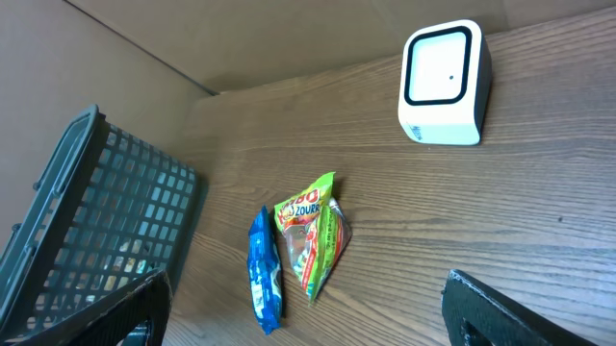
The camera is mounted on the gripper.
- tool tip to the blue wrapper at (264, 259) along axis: 311 millimeters
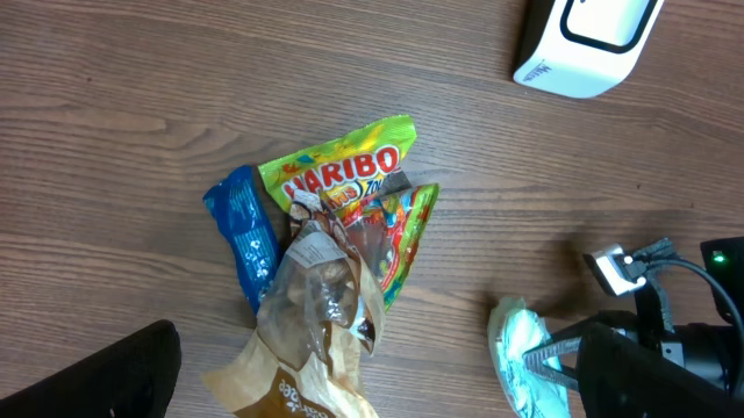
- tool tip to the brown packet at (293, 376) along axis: 122 millimeters
